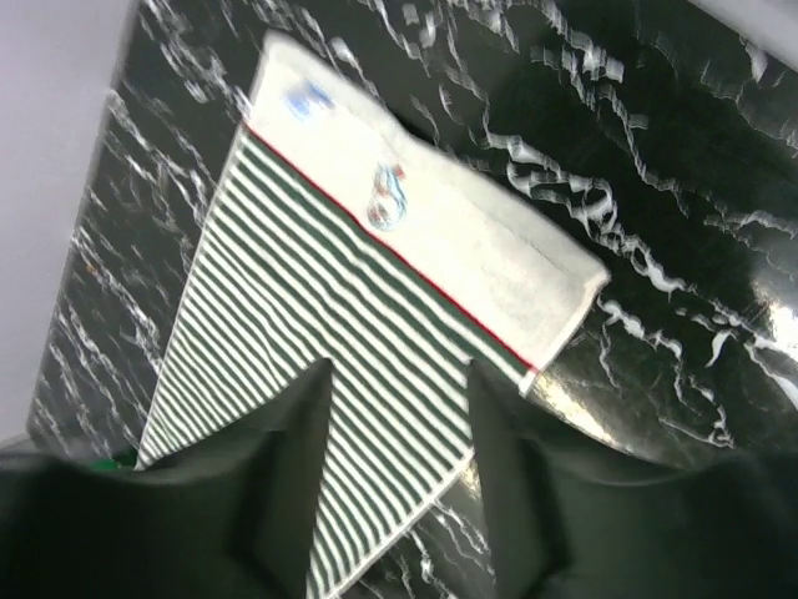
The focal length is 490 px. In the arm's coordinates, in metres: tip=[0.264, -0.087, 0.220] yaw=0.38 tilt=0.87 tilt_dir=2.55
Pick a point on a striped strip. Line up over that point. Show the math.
Striped strip: pixel (292, 286)
Going straight down, the gripper lands at: (576, 284)
Gap right in the image ≈ -0.262 m
Gap up in the image ≈ -0.021 m
Image right, in the arm's axes = (cos(yaw), sin(yaw)) = (cos(0.38), sin(0.38)) = (0.929, 0.371)
Image up, in the arm's axes = (-sin(yaw), cos(yaw)) = (-0.371, 0.929)
Move = gap right * image right + gap up * image up = -0.262 * (0.929, 0.371) + (-0.021) * (-0.371, 0.929) = (-0.236, -0.117) m
Goal = tip + move = (0.264, -0.087) + (-0.236, -0.117) = (0.028, -0.204) m
Distance to move = sqrt((-0.236)^2 + (-0.117)^2) = 0.263 m
Lined up before the move (within 0.02 m)? 0.263 >= 0.02, so no
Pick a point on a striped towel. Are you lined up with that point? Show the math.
Striped towel: pixel (355, 248)
Going straight down, the gripper lands at: (576, 284)
Gap right in the image ≈ -0.182 m
Gap up in the image ≈ 0.017 m
Image right, in the arm's axes = (cos(yaw), sin(yaw)) = (cos(0.38), sin(0.38)) = (0.929, 0.371)
Image up, in the arm's axes = (-sin(yaw), cos(yaw)) = (-0.371, 0.929)
Move = gap right * image right + gap up * image up = -0.182 * (0.929, 0.371) + 0.017 * (-0.371, 0.929) = (-0.175, -0.052) m
Goal = tip + move = (0.264, -0.087) + (-0.175, -0.052) = (0.089, -0.139) m
Distance to move = sqrt((-0.175)^2 + (-0.052)^2) = 0.183 m
Lined up (within 0.02 m)? 0.183 >= 0.02, so no
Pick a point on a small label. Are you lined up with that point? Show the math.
Small label: pixel (306, 100)
Going straight down, the gripper lands at: (576, 284)
Gap right in the image ≈ -0.228 m
Gap up in the image ≈ 0.141 m
Image right, in the arm's axes = (cos(yaw), sin(yaw)) = (cos(0.38), sin(0.38)) = (0.929, 0.371)
Image up, in the arm's axes = (-sin(yaw), cos(yaw)) = (-0.371, 0.929)
Move = gap right * image right + gap up * image up = -0.228 * (0.929, 0.371) + 0.141 * (-0.371, 0.929) = (-0.264, 0.046) m
Goal = tip + move = (0.264, -0.087) + (-0.264, 0.046) = (0.000, -0.041) m
Distance to move = sqrt((-0.264)^2 + 0.046^2) = 0.268 m
Lined up (within 0.02 m)? 0.268 >= 0.02, so no
